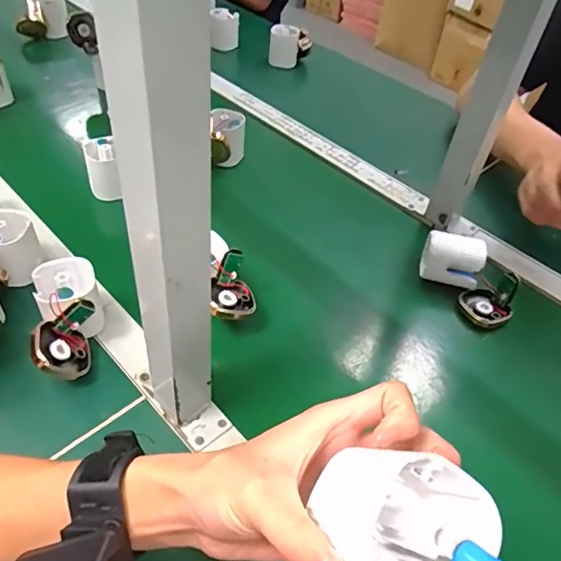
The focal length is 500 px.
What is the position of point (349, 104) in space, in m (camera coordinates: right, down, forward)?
(0.135, -0.344, 0.974)

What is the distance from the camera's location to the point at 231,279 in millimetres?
529

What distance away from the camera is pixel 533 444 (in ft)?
2.06

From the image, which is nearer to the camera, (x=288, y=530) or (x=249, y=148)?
(x=288, y=530)

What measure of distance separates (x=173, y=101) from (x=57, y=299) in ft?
0.92

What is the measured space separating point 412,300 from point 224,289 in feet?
0.81

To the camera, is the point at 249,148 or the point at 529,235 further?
the point at 249,148

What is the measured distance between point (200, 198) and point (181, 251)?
0.04m

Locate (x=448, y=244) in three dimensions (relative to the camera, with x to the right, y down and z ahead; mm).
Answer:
(196, -42, 582)

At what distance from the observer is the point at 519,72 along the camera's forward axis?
535mm

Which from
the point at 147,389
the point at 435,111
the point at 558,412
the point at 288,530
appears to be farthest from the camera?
the point at 435,111

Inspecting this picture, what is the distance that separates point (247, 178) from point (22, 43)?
69.2 cm

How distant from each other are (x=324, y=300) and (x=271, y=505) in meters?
0.41

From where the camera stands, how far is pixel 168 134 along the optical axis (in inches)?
9.72

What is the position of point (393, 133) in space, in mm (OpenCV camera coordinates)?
(208, -270, 914)

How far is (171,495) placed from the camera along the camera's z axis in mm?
258

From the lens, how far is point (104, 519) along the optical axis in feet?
0.89

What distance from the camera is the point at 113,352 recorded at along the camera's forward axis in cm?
50.4

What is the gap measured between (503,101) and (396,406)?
0.45 meters

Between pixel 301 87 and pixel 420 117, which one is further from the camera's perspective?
pixel 301 87

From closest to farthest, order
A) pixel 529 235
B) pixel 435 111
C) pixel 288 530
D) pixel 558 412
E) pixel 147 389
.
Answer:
pixel 288 530, pixel 147 389, pixel 558 412, pixel 529 235, pixel 435 111

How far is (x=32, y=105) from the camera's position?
2.816 ft

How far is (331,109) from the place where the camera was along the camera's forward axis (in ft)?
3.27
